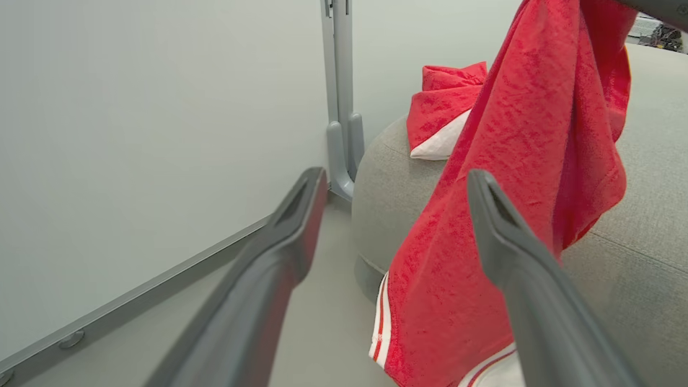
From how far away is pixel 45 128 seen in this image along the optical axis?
1.538 ft

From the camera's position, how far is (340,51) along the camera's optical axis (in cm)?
74.5

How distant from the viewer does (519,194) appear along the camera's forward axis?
0.650 feet

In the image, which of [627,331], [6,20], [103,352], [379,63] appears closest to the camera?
[627,331]

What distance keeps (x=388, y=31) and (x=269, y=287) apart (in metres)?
0.854

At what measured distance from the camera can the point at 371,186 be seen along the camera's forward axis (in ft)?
1.805

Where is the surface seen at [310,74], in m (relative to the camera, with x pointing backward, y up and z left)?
(-0.713, 0.245, 0.068)

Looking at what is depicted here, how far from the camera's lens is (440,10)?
907 millimetres

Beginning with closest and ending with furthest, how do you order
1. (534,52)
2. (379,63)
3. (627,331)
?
(534,52), (627,331), (379,63)

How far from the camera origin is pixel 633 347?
0.337 metres

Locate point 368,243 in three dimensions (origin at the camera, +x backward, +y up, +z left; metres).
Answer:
(-0.599, -0.084, -0.043)

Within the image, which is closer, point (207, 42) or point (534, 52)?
point (534, 52)

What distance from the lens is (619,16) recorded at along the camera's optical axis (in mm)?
172

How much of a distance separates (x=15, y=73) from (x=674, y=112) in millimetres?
937

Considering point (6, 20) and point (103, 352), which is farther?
point (103, 352)

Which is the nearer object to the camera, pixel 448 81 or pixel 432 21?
pixel 448 81

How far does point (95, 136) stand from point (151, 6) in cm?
19.7

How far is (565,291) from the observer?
6.6cm

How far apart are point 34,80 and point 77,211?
0.623 feet

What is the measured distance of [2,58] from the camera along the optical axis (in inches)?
16.11

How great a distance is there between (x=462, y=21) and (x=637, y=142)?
73.5 cm

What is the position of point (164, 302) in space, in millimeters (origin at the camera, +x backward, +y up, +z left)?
(-717, -205, 336)

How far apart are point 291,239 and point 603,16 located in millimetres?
218
